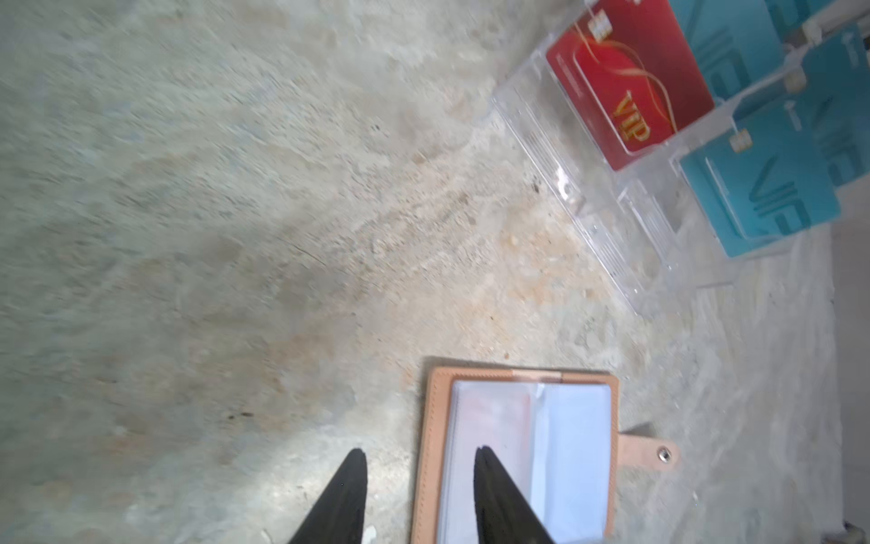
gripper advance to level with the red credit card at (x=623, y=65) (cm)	17.1
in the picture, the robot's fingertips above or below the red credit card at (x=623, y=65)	below
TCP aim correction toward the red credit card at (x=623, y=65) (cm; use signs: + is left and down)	[-13.3, -12.1]
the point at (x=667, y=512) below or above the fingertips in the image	below
